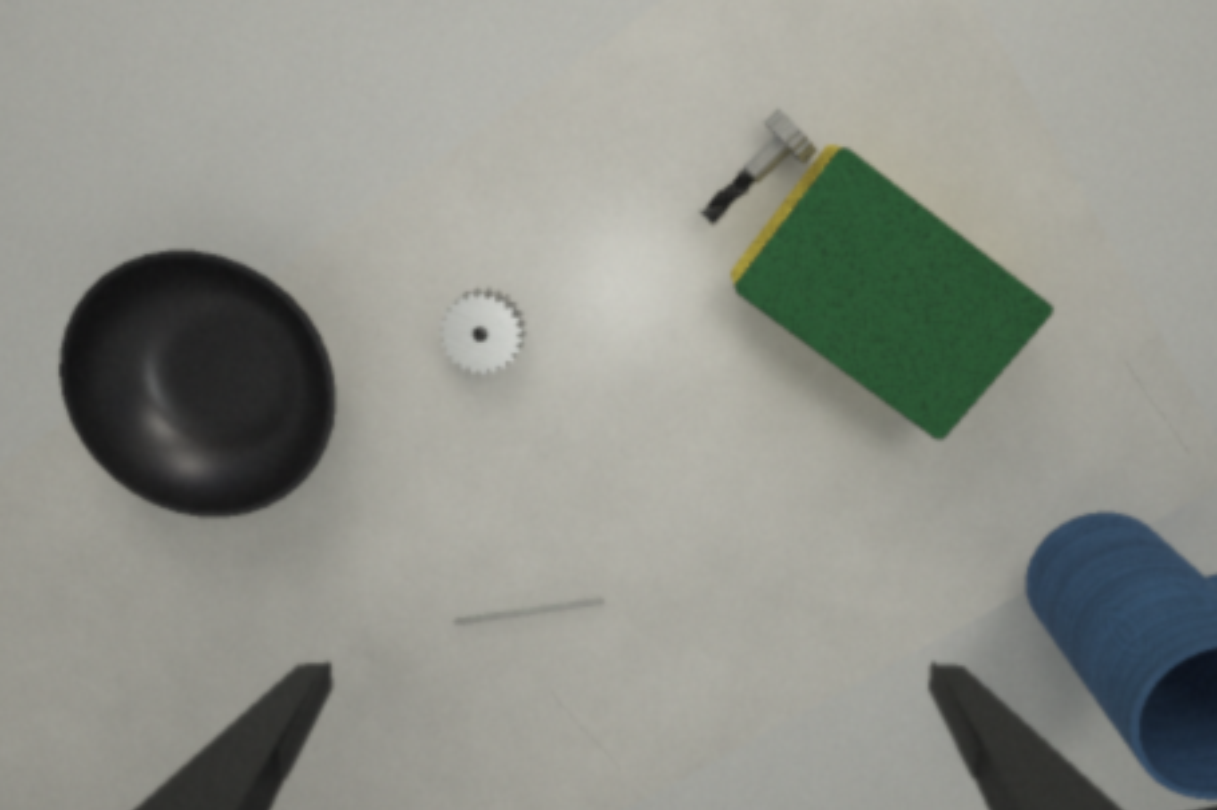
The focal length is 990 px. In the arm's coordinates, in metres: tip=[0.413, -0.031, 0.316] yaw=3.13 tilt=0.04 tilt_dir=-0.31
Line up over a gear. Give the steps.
Gear: at (477, 343)
Going straight down, the gripper lands at: (661, 279)
Error right in the image ~ -0.080 m
Error up in the image ~ -0.026 m
Image right, in the arm's axes = (cos(yaw), sin(yaw)) = (cos(3.13), sin(3.13)) = (-1.000, 0.012)
Image up, in the arm's axes = (-sin(yaw), cos(yaw)) = (-0.012, -1.000)
Move = error right * image right + error up * image up = -0.080 * (-1.000, 0.012) + (-0.026) * (-0.012, -1.000) = (0.080, 0.025) m
Goal = tip + move = (0.413, -0.031) + (0.080, 0.025) = (0.493, -0.006) m
Distance to move = sqrt(0.080**2 + 0.025**2) = 0.084 m
Lined up to begin with (within 0.02 m)? 0.084 >= 0.02, so no
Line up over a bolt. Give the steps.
Bolt: at (763, 164)
Going straight down, the gripper lands at: (661, 279)
Error right in the image ~ 0.041 m
Error up in the image ~ 0.050 m
Image right, in the arm's axes = (cos(yaw), sin(yaw)) = (cos(3.13), sin(3.13)) = (-1.000, 0.012)
Image up, in the arm's axes = (-sin(yaw), cos(yaw)) = (-0.012, -1.000)
Move = error right * image right + error up * image up = 0.041 * (-1.000, 0.012) + 0.050 * (-0.012, -1.000) = (-0.042, -0.050) m
Goal = tip + move = (0.413, -0.031) + (-0.042, -0.050) = (0.371, -0.081) m
Distance to move = sqrt((-0.042)**2 + (-0.050)**2) = 0.065 m
Lined up to begin with (within 0.02 m)? 0.065 >= 0.02, so no
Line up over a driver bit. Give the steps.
Driver bit: at (528, 610)
Going straight down, the gripper lands at: (661, 279)
Error right in the image ~ -0.062 m
Error up in the image ~ -0.160 m
Image right, in the arm's axes = (cos(yaw), sin(yaw)) = (cos(3.13), sin(3.13)) = (-1.000, 0.012)
Image up, in the arm's axes = (-sin(yaw), cos(yaw)) = (-0.012, -1.000)
Move = error right * image right + error up * image up = -0.062 * (-1.000, 0.012) + (-0.160) * (-0.012, -1.000) = (0.064, 0.159) m
Goal = tip + move = (0.413, -0.031) + (0.064, 0.159) = (0.477, 0.128) m
Distance to move = sqrt(0.064**2 + 0.159**2) = 0.171 m
Lined up to begin with (within 0.02 m)? 0.171 >= 0.02, so no
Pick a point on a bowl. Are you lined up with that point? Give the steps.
Bowl: at (196, 383)
Going straight down, the gripper lands at: (661, 279)
Error right in the image ~ -0.210 m
Error up in the image ~ -0.048 m
Image right, in the arm's axes = (cos(yaw), sin(yaw)) = (cos(3.13), sin(3.13)) = (-1.000, 0.012)
Image up, in the arm's axes = (-sin(yaw), cos(yaw)) = (-0.012, -1.000)
Move = error right * image right + error up * image up = -0.210 * (-1.000, 0.012) + (-0.048) * (-0.012, -1.000) = (0.211, 0.045) m
Goal = tip + move = (0.413, -0.031) + (0.211, 0.045) = (0.624, 0.014) m
Distance to move = sqrt(0.211**2 + 0.045**2) = 0.216 m
Lined up (within 0.02 m)? 0.216 >= 0.02, so no
